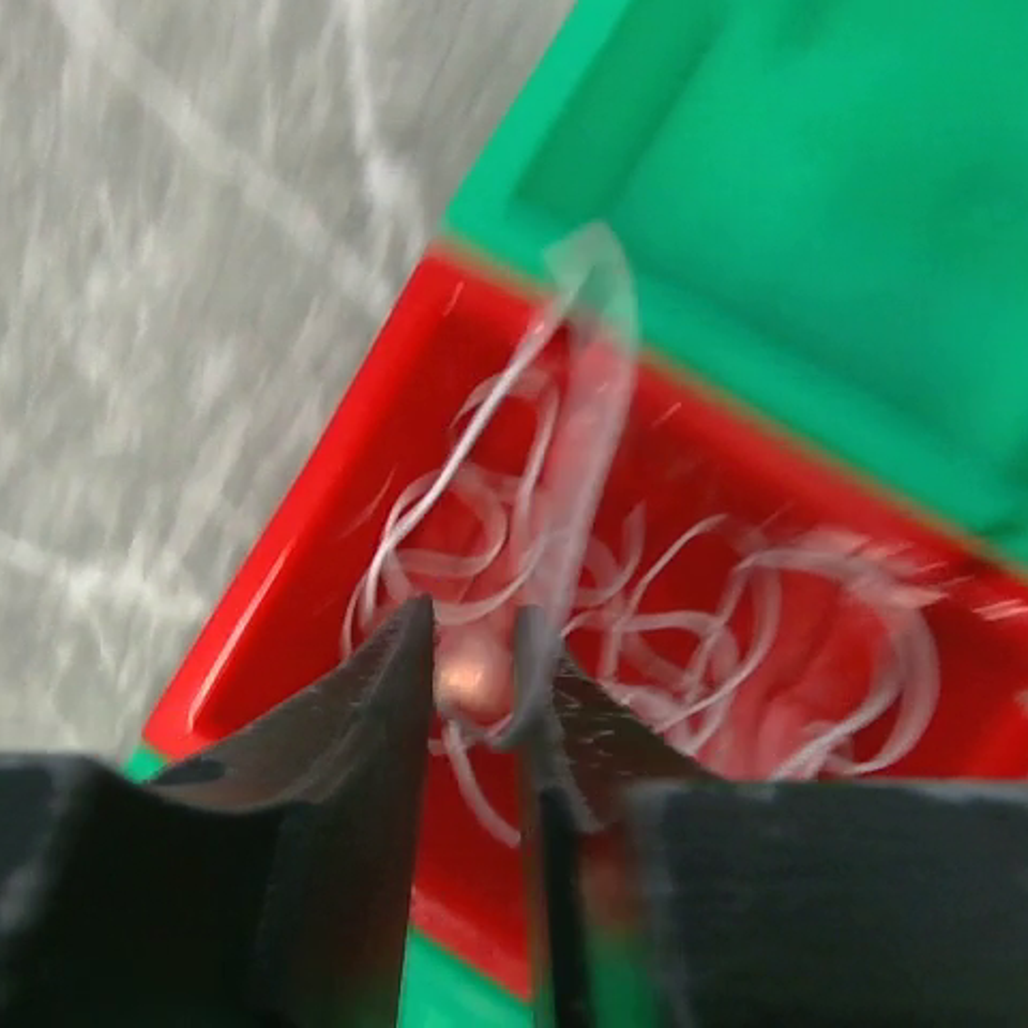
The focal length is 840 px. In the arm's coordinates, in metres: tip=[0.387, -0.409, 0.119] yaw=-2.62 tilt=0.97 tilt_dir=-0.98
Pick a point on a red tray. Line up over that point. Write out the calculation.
Red tray: at (285, 581)
Where the gripper would land: (519, 610)
Offset right in the picture: about -0.041 m
Offset up in the picture: about 0.006 m
Picture right, in the arm's axes = (cos(yaw), sin(yaw)) = (cos(-2.62), sin(-2.62)) = (-0.867, -0.498)
Picture up, in the arm's axes = (-sin(yaw), cos(yaw)) = (0.498, -0.867)
Move = offset right * picture right + offset up * picture up = -0.041 * (-0.867, -0.498) + 0.006 * (0.498, -0.867) = (0.039, 0.015) m
New position = tip + move = (0.387, -0.409) + (0.039, 0.015) = (0.426, -0.394) m
Distance to move = sqrt(0.039^2 + 0.015^2) = 0.042 m
Lined up already (within 0.02 m)? 0.042 >= 0.02, so no
